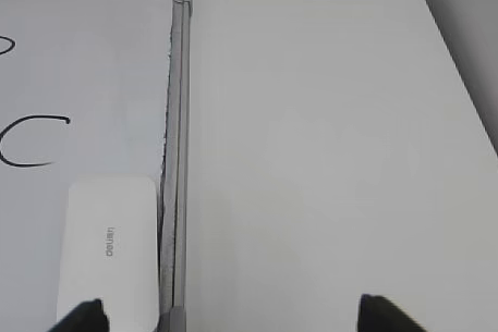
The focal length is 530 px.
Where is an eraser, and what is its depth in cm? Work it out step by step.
Location: (109, 260)
Endpoints: (61, 262), (157, 262)
Apparent size = 157 - 61 = 96 px
True size ≈ 5.9 cm
Depth = focal length × true size / apparent size = 530 × 5.9 / 96 = 32.6 cm
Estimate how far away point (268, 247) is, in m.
0.381
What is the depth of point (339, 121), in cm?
46.9
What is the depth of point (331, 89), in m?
0.494
